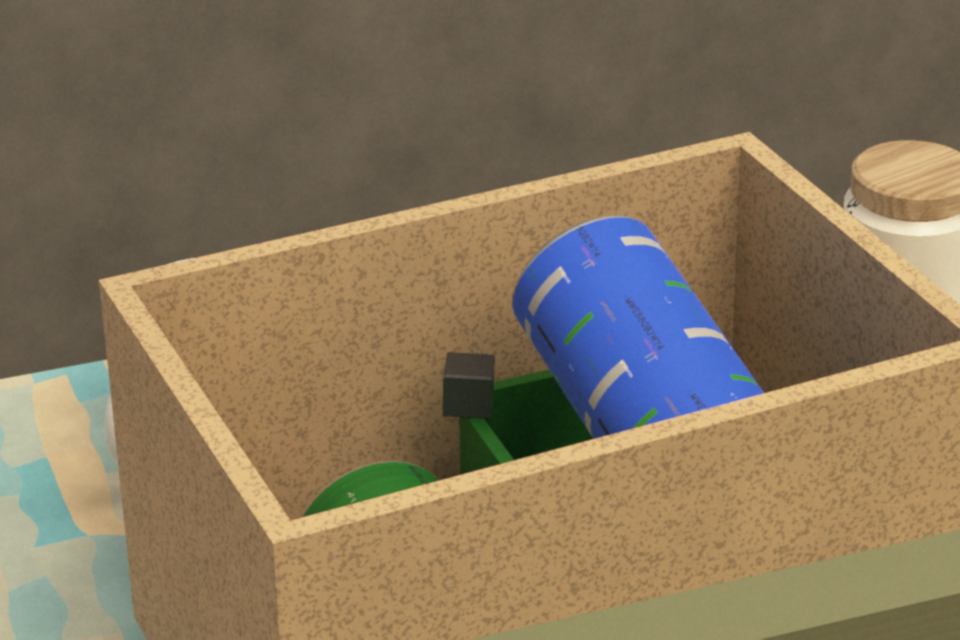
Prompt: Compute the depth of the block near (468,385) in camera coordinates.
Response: 107.9cm.

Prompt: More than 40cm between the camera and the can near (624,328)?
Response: Yes.

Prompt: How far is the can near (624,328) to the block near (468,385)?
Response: 9.6cm.

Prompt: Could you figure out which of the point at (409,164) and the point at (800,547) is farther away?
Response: The point at (409,164).

